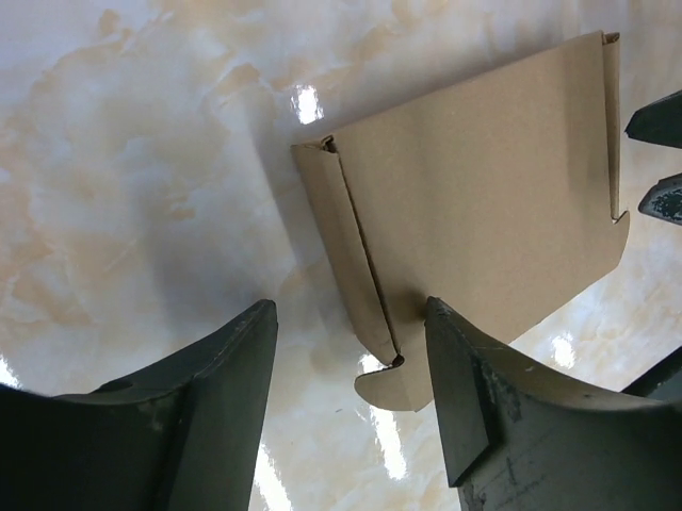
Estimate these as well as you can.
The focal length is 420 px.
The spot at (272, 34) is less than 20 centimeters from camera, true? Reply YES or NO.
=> YES
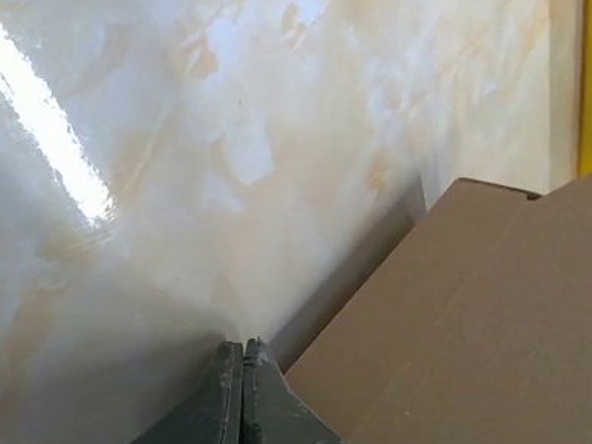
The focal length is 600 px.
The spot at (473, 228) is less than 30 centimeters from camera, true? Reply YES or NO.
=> YES
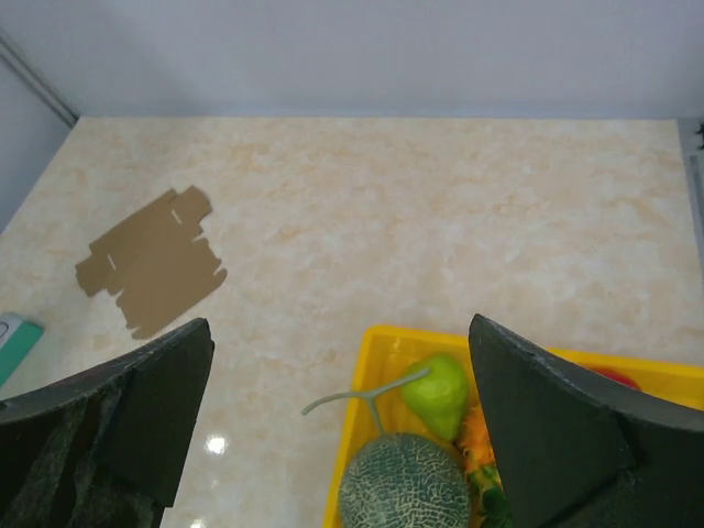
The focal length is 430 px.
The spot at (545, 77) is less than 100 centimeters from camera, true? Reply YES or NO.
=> YES
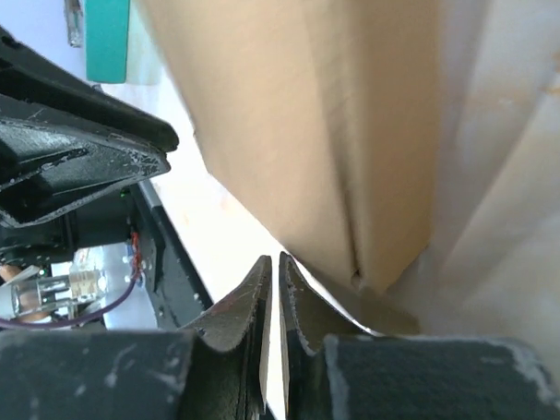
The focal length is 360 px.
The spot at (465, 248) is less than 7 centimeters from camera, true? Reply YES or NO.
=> NO
